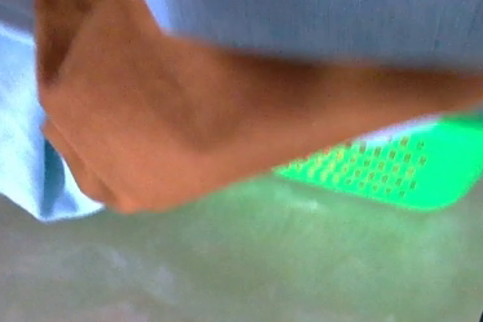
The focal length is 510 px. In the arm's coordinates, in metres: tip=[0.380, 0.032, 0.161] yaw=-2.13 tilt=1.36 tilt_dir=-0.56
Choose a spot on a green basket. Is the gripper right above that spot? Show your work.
Green basket: pixel (424, 162)
Where the gripper would land: below the image
Offset right in the image ~ 0.090 m
Offset up in the image ~ 0.127 m
Image right, in the arm's axes = (cos(yaw), sin(yaw)) = (cos(-2.13), sin(-2.13)) = (-0.531, -0.848)
Image up, in the arm's axes = (-sin(yaw), cos(yaw)) = (0.848, -0.531)
Move = offset right * image right + offset up * image up = 0.090 * (-0.531, -0.848) + 0.127 * (0.848, -0.531) = (0.060, -0.144) m
Target = tip + move = (0.380, 0.032) + (0.060, -0.144) = (0.440, -0.112) m
Distance to move = sqrt(0.060**2 + (-0.144)**2) = 0.156 m
Lined up (within 0.02 m)? 0.156 >= 0.02, so no
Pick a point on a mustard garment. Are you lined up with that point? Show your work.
Mustard garment: pixel (178, 118)
Where the gripper would land: below the image
Offset right in the image ~ -0.023 m
Offset up in the image ~ 0.093 m
Image right, in the arm's axes = (cos(yaw), sin(yaw)) = (cos(-2.13), sin(-2.13)) = (-0.531, -0.848)
Image up, in the arm's axes = (-sin(yaw), cos(yaw)) = (0.848, -0.531)
Move = offset right * image right + offset up * image up = -0.023 * (-0.531, -0.848) + 0.093 * (0.848, -0.531) = (0.091, -0.030) m
Target = tip + move = (0.380, 0.032) + (0.091, -0.030) = (0.471, 0.002) m
Distance to move = sqrt(0.091**2 + (-0.030)**2) = 0.096 m
Lined up (within 0.02 m)? 0.096 >= 0.02, so no
